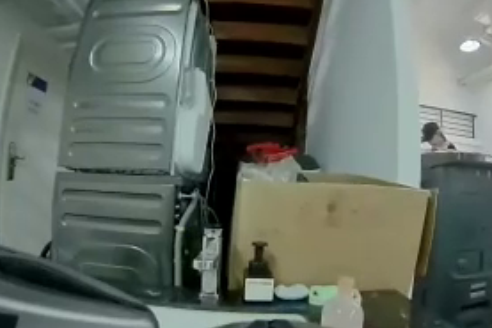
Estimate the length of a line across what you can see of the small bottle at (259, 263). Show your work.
Real size ≈ 13.8 cm
Edge pixels: (259, 242), (259, 302)
Size in pixels = 302 − 242 = 60 px
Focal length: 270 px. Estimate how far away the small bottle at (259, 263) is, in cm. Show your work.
Distance from the camera = focal length × real size / size in pixels = 270 × 13.8 / 60 = 62.1 cm
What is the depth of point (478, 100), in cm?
281.6
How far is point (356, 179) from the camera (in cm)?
109.0
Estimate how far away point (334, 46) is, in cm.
173.8
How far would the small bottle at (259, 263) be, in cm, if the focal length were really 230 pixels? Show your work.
Distance from the camera = focal length × real size / size in pixels = 230 × 13.8 / 60 = 52.9 cm
